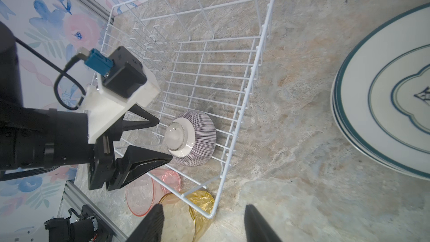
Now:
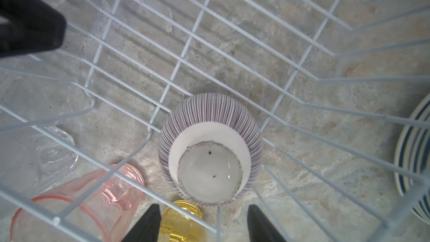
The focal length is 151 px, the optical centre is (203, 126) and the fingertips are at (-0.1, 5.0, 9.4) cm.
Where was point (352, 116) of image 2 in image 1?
[296, 106]
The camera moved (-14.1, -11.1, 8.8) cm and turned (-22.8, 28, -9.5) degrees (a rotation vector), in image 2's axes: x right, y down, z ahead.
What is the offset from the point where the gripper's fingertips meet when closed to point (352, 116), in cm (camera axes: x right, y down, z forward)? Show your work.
Same point in image 1: (296, 106)
Lens distortion: small
Without the rotation = (296, 106) rotated by (22.8, -28, 9.5) degrees = (224, 56)
Parallax in x = 224 - 352 = -128 px
Pixels from centre = 224 - 203 = 21 px
Depth = (focal length * move right - pixels from centre * move ahead) / parallax = (151 * (-14.1) - 21 * 8.8) / (-128) = (-2129.1 - 184.8) / (-128) = -2313.9 / (-128) = 18.1 cm
Right of the camera = (x - centre x) * depth / focal length = (352 - 203) * 18.1 / 151 = 17.9 cm
Down from the camera = (y - centre y) * depth / focal length = (116 - 126) * 18.1 / 151 = -1.2 cm
From the fingertips = (right, down, depth) - fingertips = (17.9, -1.2, 18.1) - (-0.1, 5.0, 9.4) = (18.0, -6.2, 8.7) cm
If I closed now, would that point be between the fingertips? no
